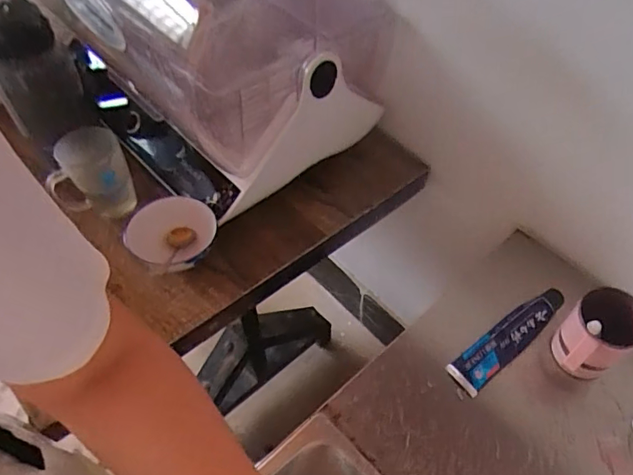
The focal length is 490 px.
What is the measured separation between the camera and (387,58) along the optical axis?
2.823 feet

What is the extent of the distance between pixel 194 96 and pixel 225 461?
49.5 cm

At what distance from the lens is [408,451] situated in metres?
0.549

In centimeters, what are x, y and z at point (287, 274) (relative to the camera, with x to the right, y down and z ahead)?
(-4.3, 6.0, 77.8)

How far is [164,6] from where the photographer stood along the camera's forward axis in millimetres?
729

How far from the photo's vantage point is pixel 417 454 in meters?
0.546

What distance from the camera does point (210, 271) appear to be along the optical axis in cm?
73.3

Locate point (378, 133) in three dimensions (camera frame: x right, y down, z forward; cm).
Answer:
(12.1, -19.5, 92.4)

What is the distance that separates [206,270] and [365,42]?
1.538 ft

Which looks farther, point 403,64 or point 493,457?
point 403,64

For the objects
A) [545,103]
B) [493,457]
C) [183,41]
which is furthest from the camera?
[545,103]

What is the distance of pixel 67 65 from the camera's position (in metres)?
0.748

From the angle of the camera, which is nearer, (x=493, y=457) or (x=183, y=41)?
(x=493, y=457)

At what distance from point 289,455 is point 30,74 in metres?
0.600

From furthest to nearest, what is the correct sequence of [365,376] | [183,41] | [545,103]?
[545,103] > [183,41] > [365,376]

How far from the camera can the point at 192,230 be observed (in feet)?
2.494

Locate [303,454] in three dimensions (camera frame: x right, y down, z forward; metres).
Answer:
(-0.014, 0.256, 0.566)

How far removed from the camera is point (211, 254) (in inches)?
28.96

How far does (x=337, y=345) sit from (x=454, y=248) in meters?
0.548

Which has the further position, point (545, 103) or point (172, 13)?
point (545, 103)

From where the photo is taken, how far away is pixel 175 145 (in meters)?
0.840

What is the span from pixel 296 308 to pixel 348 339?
0.218 metres

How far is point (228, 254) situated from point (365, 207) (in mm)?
249
